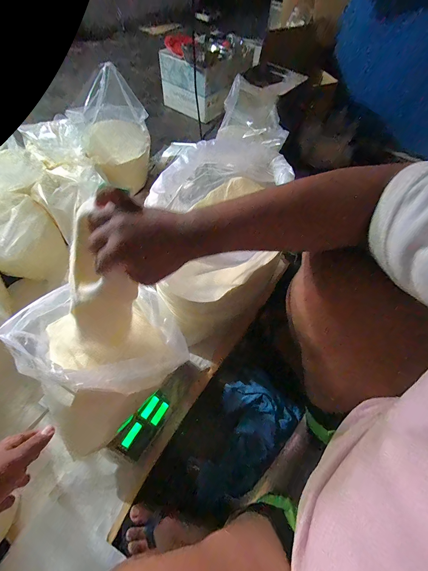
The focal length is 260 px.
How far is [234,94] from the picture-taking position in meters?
0.87

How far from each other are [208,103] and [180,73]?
18.5 centimetres

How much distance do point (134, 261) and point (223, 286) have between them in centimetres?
25.9

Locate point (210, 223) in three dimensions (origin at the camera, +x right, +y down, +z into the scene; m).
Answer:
(-0.005, -0.083, 0.344)

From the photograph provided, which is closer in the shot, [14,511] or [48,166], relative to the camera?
[14,511]

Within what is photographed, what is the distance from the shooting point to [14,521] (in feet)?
1.83

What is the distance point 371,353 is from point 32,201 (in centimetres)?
101.8

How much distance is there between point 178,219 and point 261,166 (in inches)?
17.74

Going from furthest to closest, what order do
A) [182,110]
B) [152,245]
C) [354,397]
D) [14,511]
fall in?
1. [182,110]
2. [14,511]
3. [354,397]
4. [152,245]

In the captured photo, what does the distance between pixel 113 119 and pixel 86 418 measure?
96.1cm

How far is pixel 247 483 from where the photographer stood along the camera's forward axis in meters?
0.57

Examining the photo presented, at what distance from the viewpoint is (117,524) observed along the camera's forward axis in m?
0.57

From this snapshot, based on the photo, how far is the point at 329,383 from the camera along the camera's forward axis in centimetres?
39.3

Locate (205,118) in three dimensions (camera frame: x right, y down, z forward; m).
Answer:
(-0.043, -0.884, 1.355)

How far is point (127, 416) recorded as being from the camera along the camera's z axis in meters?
0.63

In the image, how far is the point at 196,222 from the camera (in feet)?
1.11

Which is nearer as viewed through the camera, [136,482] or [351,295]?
[351,295]

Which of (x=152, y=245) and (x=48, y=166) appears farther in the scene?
(x=48, y=166)

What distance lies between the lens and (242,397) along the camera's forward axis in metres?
0.69

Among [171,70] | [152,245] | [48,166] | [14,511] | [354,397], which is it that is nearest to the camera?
[152,245]

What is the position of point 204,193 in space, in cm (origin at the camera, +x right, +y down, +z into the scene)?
(-2.9, -27.2, 75.5)

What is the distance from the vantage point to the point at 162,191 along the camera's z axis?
0.51 metres

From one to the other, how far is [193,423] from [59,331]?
1.309 ft
